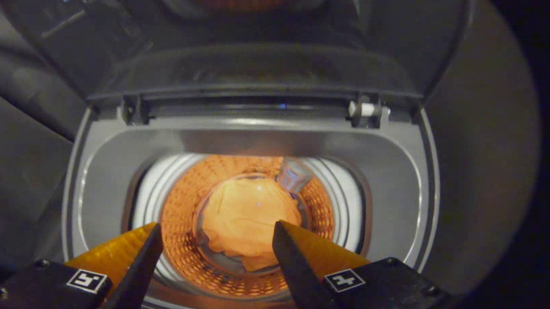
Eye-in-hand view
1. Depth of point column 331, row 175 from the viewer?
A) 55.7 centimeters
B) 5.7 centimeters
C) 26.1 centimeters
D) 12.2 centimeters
C
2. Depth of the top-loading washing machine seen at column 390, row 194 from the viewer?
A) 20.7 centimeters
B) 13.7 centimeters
A
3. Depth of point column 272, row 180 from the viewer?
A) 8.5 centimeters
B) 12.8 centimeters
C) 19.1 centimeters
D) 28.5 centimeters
D
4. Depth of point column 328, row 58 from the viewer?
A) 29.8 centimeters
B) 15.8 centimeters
B
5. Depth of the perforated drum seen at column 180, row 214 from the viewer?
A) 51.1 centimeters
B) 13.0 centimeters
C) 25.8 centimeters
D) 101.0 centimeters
C
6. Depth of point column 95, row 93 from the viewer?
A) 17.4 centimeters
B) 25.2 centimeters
A
